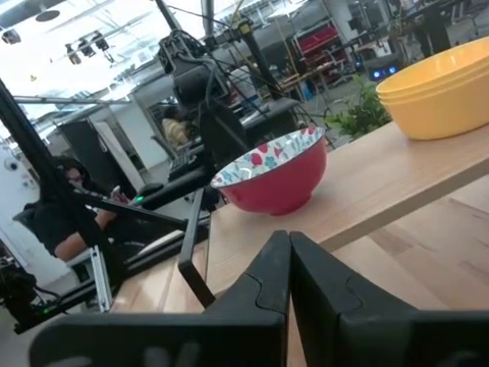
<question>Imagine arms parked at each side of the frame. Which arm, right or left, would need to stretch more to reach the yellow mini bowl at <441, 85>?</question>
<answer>Left.</answer>
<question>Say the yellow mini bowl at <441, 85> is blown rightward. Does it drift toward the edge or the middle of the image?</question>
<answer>The edge.</answer>
